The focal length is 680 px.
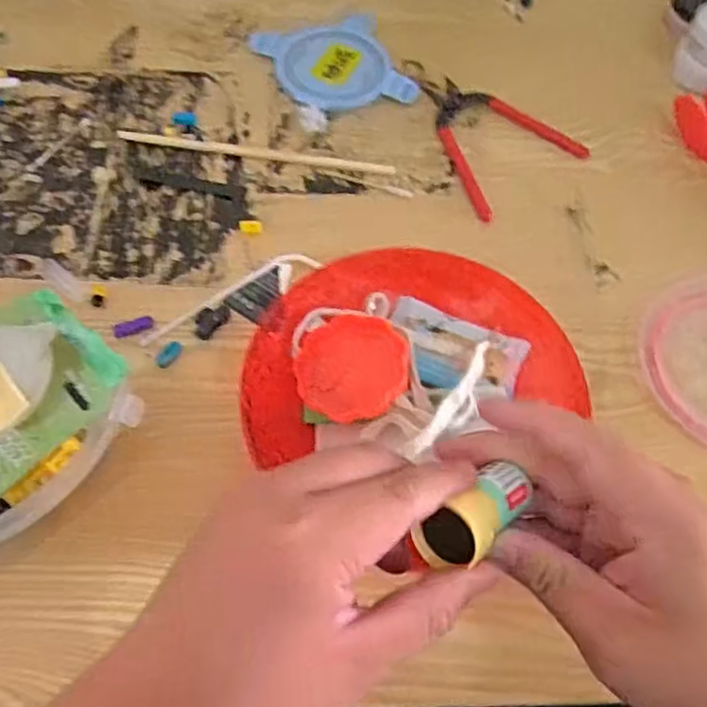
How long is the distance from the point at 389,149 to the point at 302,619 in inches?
17.32

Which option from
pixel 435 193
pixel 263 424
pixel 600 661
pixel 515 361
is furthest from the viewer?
pixel 435 193

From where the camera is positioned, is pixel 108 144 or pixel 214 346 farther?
pixel 108 144

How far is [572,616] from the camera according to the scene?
25.2cm

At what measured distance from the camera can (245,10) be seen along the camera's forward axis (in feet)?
2.066

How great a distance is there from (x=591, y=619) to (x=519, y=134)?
0.435 metres

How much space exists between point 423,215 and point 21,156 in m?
0.324

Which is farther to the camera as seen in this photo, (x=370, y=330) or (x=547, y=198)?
(x=547, y=198)

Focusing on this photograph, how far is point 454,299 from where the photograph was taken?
0.472 metres

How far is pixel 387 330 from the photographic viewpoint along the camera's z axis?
0.444m

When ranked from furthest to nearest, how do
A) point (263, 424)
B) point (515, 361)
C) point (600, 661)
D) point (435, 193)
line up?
point (435, 193)
point (515, 361)
point (263, 424)
point (600, 661)

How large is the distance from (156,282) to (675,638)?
390 mm

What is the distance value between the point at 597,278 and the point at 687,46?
0.246 metres

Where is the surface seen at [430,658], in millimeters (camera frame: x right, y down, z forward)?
(46, 181, 406)

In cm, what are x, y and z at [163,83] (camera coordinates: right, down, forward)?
(-16.4, -23.3, 58.7)

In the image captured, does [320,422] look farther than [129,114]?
No

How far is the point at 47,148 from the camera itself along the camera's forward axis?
21.49 inches

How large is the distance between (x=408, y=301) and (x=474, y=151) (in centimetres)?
17.7

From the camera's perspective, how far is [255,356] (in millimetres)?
431

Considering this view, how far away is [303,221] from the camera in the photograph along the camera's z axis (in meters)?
0.523

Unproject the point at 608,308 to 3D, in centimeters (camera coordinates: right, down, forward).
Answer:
(18.6, -3.3, 50.1)

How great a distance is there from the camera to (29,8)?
0.613 m

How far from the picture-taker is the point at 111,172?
0.536m
